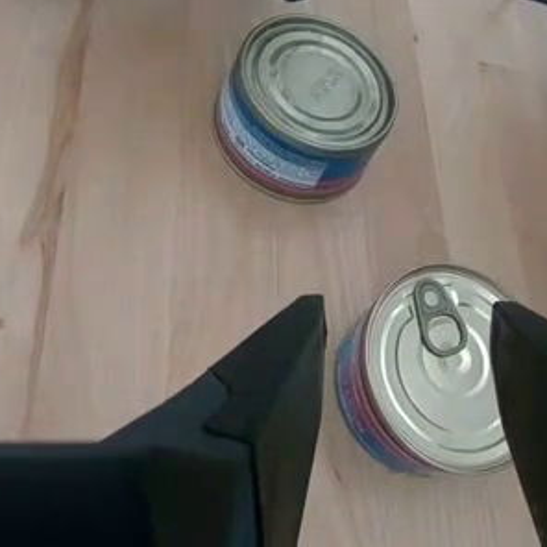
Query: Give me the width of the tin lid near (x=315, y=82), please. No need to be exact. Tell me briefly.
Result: The true width of the tin lid near (x=315, y=82) is 0.08 m.
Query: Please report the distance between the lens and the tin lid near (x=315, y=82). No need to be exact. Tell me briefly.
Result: The tin lid near (x=315, y=82) lies at roughly 0.28 m from the camera.
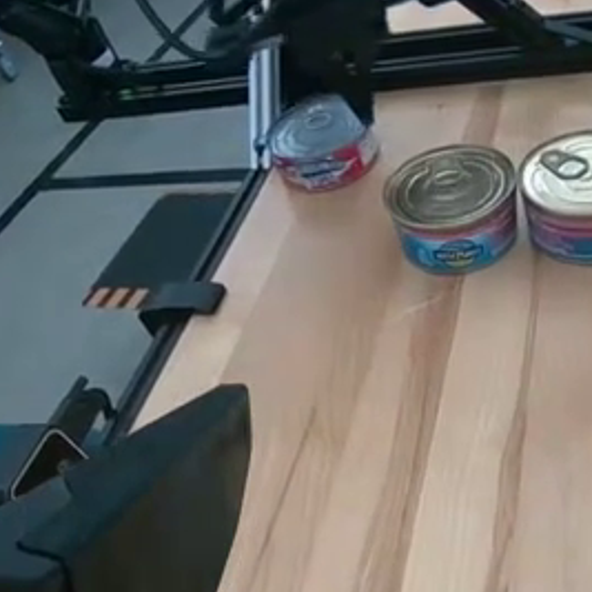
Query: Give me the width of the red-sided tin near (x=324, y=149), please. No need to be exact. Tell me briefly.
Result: The true width of the red-sided tin near (x=324, y=149) is 0.07 m.
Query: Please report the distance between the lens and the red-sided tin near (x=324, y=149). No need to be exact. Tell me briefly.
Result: The red-sided tin near (x=324, y=149) lies at roughly 0.54 m from the camera.
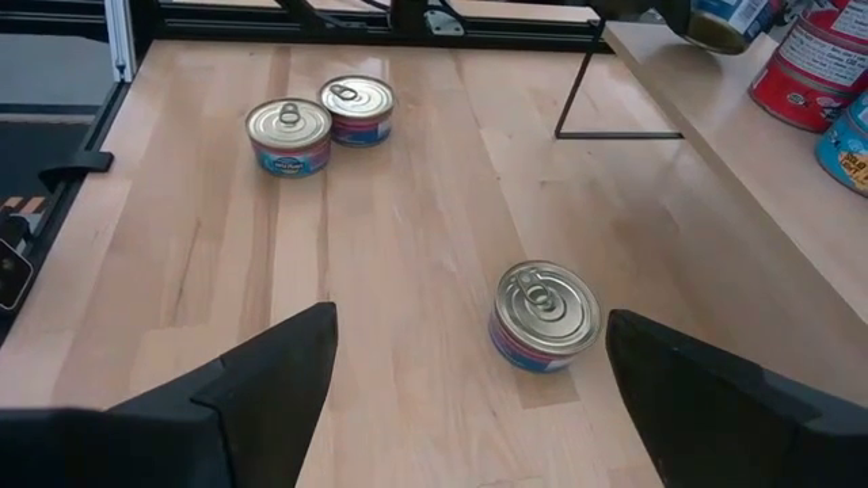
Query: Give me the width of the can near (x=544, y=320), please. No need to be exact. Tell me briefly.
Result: The true width of the can near (x=544, y=320) is 0.09 m.
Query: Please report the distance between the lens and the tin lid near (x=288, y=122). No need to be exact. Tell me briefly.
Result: The tin lid near (x=288, y=122) lies at roughly 0.45 m from the camera.
